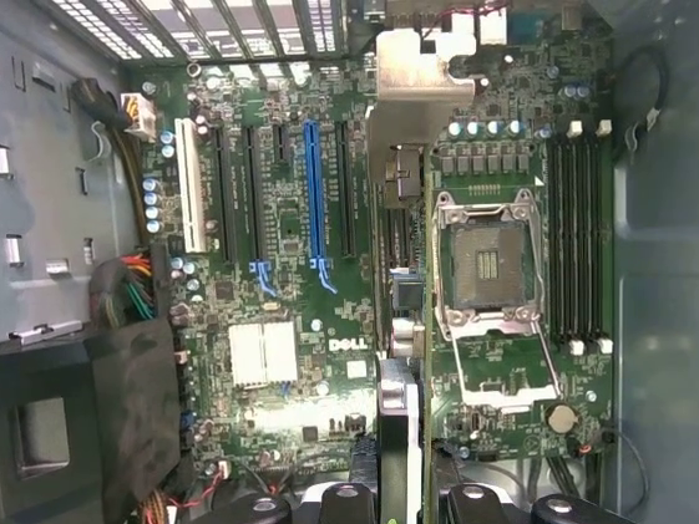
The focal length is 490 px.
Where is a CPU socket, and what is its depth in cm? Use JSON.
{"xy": [487, 243], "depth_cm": 34.0}
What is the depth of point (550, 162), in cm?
33.6
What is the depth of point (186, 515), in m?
0.336
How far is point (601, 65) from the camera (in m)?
0.332
